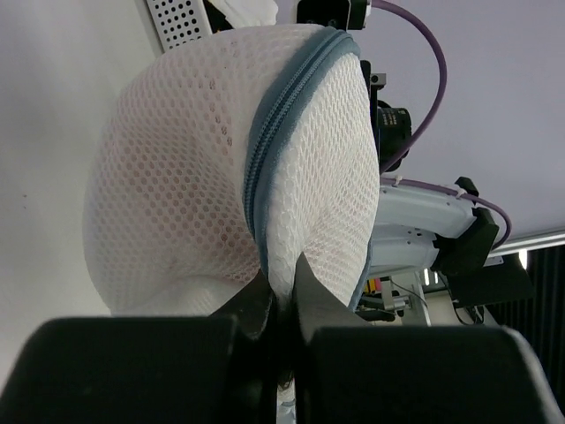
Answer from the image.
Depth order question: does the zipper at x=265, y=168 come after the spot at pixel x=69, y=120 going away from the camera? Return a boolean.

False

